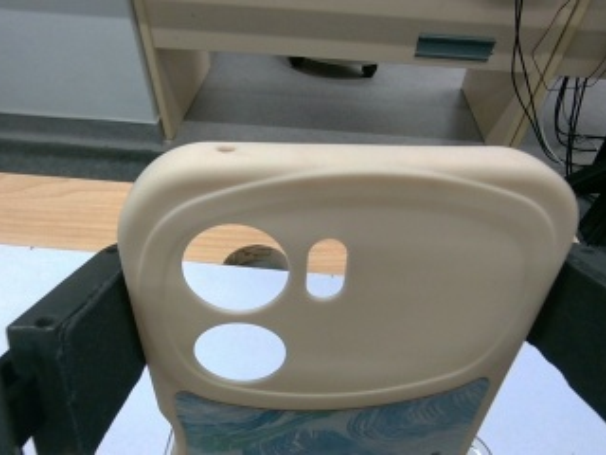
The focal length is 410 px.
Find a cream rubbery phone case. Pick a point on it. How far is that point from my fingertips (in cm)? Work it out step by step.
Where the fingertips would meet: at (336, 250), depth ~ 11.2 cm
Cream rubbery phone case: at (451, 218), depth ~ 6.9 cm
Forward = object depth - fingertip depth = 6.9 - 11.2 = -4.3 cm
Right of the fingertips ~ 1.6 cm
Down from the fingertips ~ -0.8 cm
Straight-line distance = sqrt(forward**2 + right**2 + down**2) = sqrt((-4.3)**2 + 1.6**2 + (-0.8)**2) = 4.7 cm
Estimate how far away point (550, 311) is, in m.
0.084
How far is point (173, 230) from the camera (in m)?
0.068
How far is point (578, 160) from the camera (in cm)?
140.3
